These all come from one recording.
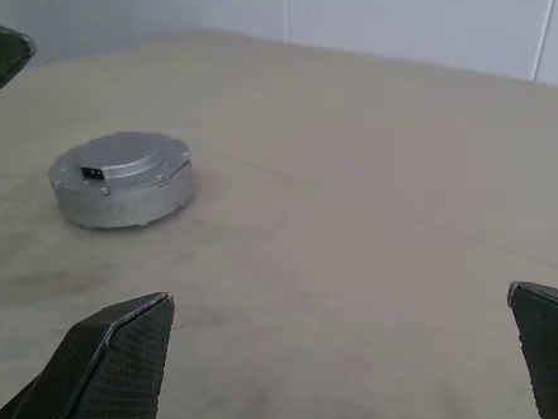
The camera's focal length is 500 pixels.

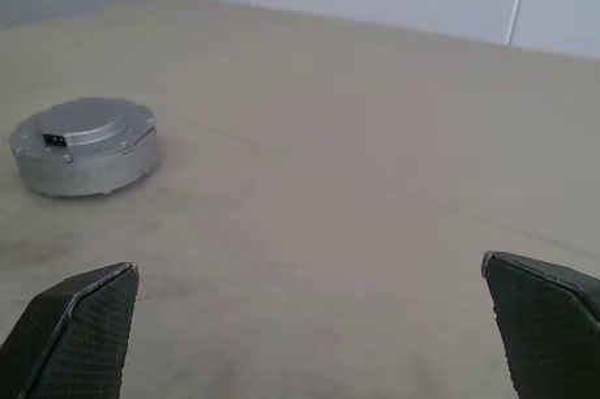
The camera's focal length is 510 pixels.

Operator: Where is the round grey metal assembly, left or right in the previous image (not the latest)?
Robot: left
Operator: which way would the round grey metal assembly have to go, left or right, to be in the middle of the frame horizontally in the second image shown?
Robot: right
